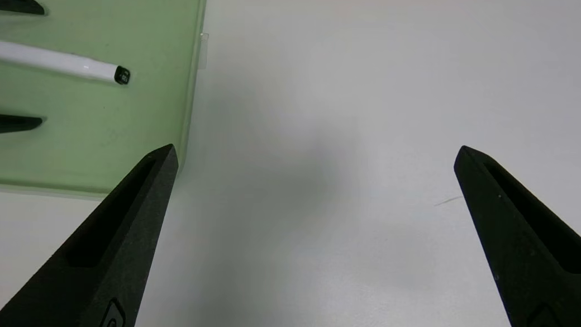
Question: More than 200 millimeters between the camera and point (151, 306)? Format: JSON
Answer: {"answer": true}

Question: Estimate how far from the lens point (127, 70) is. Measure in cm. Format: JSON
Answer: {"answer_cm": 28.6}

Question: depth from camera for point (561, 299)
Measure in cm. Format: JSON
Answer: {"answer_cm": 6.7}

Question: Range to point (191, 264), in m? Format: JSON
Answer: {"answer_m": 0.268}

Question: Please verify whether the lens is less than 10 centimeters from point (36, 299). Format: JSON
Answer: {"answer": true}

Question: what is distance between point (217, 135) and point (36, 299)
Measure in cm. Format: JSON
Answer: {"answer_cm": 22.8}

